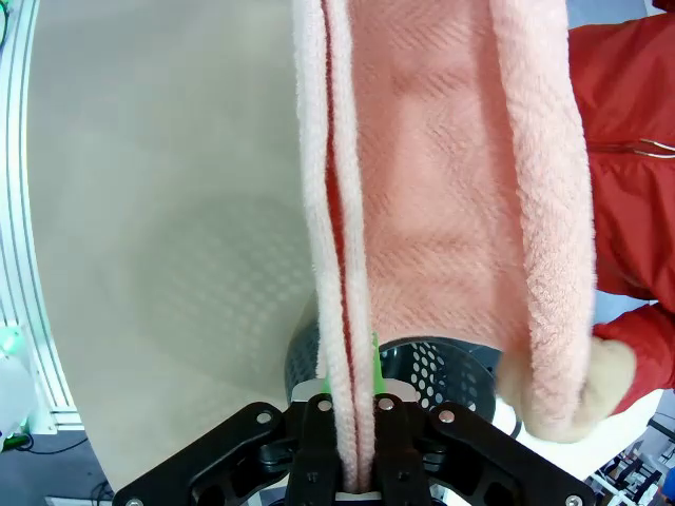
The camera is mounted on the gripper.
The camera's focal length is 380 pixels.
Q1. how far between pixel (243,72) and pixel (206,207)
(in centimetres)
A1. 18.3 cm

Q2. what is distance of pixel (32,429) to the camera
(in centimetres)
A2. 54.7 cm

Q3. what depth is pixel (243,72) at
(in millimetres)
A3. 444 mm

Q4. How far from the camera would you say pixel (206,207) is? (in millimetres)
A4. 469 mm

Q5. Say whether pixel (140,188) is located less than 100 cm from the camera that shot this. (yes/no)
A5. yes

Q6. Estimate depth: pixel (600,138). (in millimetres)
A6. 323 mm

